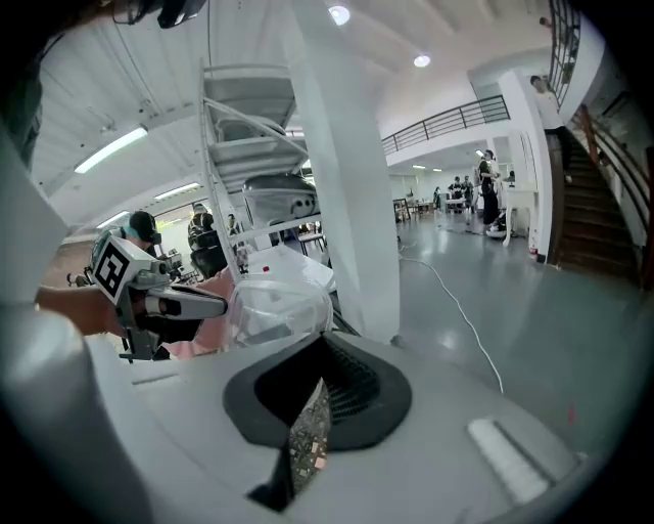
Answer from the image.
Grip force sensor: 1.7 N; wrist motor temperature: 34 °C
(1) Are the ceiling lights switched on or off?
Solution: The ceiling lights are switched on.
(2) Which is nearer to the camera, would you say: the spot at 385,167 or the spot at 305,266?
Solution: spot at 385,167
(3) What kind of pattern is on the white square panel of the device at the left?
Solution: It has a black and white square marker pattern.
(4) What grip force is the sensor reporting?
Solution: The grip force sensor reports 1.7 N.
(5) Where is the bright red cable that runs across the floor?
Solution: The cable running across the floor is white, not red, and it lies to the right of the big pillar.
